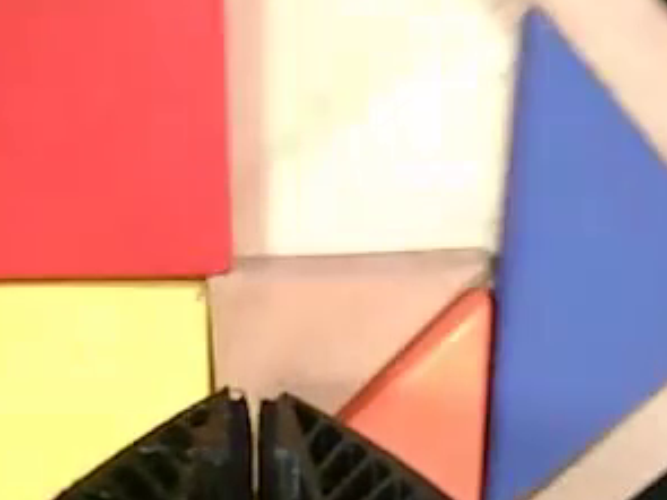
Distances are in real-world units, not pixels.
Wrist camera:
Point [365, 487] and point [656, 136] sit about 2.5 inches from each other.
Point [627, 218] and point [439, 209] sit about 1.0 inches from each other.
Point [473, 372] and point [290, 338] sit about 1.0 inches from each other.
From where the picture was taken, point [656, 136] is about 5.5 inches away.
